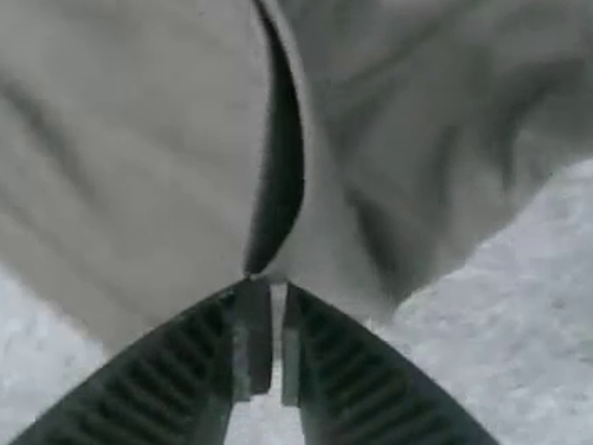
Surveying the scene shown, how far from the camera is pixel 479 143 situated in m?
0.17

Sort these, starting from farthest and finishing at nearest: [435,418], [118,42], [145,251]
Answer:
[145,251], [118,42], [435,418]

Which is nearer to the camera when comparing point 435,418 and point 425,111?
point 435,418

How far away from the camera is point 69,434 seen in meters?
0.09

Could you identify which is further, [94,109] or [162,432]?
[94,109]

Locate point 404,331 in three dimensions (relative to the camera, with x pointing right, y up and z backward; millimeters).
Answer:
(30, -30, -211)

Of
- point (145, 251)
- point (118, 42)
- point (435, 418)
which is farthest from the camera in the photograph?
point (145, 251)

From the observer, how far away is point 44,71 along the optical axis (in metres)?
0.17

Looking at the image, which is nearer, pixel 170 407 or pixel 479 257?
pixel 170 407

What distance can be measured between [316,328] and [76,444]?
0.04m

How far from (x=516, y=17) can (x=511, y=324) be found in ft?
0.29

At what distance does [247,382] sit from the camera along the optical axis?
0.12 m

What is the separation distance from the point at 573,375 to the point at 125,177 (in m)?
0.13

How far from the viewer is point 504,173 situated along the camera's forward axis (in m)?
0.17

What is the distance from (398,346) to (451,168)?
66mm

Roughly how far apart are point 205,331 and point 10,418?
147 millimetres

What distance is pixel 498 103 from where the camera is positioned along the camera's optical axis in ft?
0.53

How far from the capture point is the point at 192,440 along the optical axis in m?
0.10

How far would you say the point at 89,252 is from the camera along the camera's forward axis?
7.66 inches

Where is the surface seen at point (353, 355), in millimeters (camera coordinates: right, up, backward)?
(8, -19, -112)

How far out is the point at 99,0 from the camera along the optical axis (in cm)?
15.7

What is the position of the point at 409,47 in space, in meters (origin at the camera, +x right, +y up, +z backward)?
(0.024, 0.037, -0.157)

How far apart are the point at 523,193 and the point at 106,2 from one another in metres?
0.10
